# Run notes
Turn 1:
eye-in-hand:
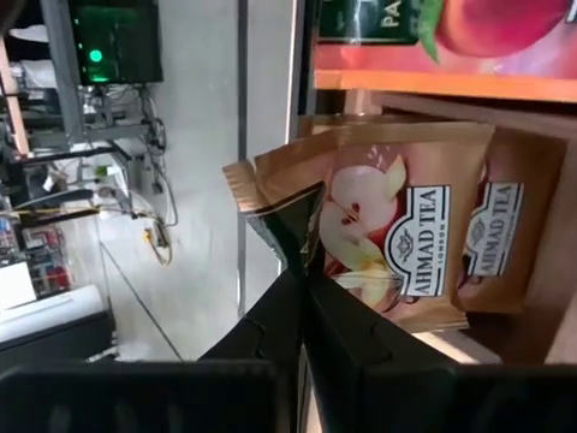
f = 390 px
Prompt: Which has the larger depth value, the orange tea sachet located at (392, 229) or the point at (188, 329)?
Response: point at (188, 329)

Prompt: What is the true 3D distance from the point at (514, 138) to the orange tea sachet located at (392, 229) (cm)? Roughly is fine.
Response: 4

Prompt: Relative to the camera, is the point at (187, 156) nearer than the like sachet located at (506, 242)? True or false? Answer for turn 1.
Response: False.

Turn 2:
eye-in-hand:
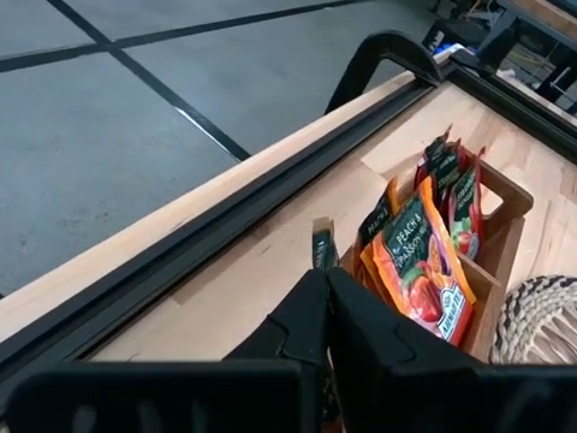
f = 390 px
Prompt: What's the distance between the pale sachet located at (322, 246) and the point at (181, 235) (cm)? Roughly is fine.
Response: 10

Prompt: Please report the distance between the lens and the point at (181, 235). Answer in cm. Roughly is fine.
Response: 20

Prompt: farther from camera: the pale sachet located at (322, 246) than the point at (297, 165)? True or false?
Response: False.

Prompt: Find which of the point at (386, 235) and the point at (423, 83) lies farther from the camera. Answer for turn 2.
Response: point at (423, 83)

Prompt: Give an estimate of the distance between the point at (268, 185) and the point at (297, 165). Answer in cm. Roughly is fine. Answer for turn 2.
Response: 3

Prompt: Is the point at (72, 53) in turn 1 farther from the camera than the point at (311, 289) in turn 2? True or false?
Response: True.

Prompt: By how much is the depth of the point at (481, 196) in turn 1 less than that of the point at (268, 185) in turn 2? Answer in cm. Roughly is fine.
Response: 13

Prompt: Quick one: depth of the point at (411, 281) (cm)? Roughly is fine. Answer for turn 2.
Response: 17

